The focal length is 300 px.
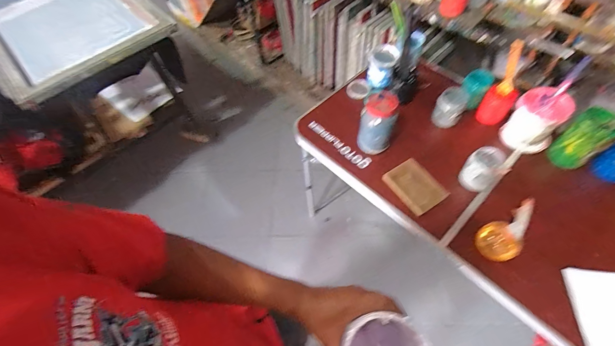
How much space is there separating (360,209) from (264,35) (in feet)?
4.618

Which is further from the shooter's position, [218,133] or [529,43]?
[218,133]

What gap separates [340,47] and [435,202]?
1143 millimetres

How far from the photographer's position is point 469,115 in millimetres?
992

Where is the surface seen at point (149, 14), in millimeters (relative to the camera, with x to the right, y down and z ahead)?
(-503, -504, 960)

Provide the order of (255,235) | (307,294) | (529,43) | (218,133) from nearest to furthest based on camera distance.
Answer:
(307,294) → (529,43) → (255,235) → (218,133)

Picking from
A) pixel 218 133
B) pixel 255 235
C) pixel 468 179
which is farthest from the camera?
pixel 218 133

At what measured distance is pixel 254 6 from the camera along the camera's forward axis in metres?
1.856

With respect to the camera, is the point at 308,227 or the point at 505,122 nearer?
the point at 505,122

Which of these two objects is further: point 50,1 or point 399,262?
point 399,262

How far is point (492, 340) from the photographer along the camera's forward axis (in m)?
1.269

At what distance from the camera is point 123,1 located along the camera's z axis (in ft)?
3.294

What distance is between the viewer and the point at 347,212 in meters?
1.554

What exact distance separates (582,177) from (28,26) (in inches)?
71.31

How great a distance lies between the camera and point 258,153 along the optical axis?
180.1cm

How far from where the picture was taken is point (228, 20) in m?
2.152

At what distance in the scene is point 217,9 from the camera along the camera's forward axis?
2106 millimetres

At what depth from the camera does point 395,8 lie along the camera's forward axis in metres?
1.165

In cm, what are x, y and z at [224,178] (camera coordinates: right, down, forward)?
(-47.8, 3.0, 172.7)

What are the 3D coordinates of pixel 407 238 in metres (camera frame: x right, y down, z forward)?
(0.490, 0.318, 1.471)

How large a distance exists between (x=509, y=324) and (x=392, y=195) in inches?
35.69

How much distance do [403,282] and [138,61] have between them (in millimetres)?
1440

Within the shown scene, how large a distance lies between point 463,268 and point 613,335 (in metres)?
0.295
